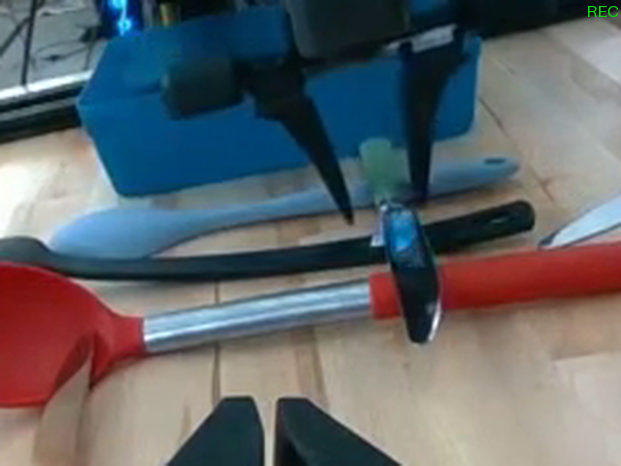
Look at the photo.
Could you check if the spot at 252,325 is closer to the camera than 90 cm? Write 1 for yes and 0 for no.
1

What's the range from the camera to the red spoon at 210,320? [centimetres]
roughly 38.5 cm

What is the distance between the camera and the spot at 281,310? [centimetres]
roughly 38.1 cm

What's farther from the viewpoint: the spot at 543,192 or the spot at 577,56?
the spot at 577,56

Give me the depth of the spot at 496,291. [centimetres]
roughly 37.4 cm

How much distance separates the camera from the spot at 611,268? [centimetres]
roughly 37.2 cm

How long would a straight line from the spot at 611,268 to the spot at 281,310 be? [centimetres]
roughly 13.8 cm

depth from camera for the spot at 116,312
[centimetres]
roughly 39.1 cm

